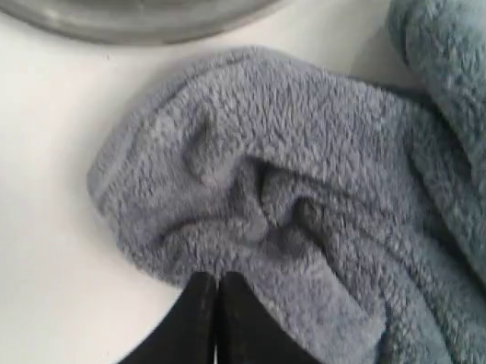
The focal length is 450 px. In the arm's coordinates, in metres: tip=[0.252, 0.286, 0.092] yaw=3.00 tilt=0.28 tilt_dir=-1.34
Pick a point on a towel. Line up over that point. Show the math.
Towel: pixel (276, 147)
Spot straight below the gripper: (231, 252)
Offset right in the picture ~ 0.016 m
Offset up in the picture ~ 0.050 m
Picture right, in the arm's axes = (cos(yaw), sin(yaw)) = (cos(3.00), sin(3.00)) = (-0.990, 0.141)
Picture up, in the arm's axes = (-sin(yaw), cos(yaw)) = (-0.141, -0.990)
Move = offset right * picture right + offset up * picture up = 0.016 * (-0.990, 0.141) + 0.050 * (-0.141, -0.990) = (-0.023, -0.047) m
Goal = tip + move = (0.252, 0.286) + (-0.023, -0.047) = (0.229, 0.239) m
Length of the move = sqrt((-0.023)**2 + (-0.047)**2) = 0.052 m
Already lined up (within 0.02 m)? 0.052 >= 0.02, so no
